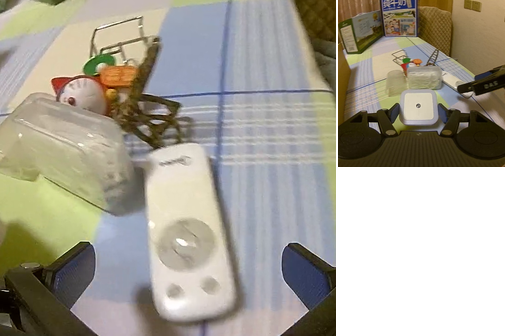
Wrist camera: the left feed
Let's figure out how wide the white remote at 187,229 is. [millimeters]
I'd put it at 43 mm.
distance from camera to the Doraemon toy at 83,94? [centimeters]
25 cm.
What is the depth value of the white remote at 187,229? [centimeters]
Estimated at 19 cm.
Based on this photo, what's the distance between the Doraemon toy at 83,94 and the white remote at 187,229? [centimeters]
It comes to 13 cm.
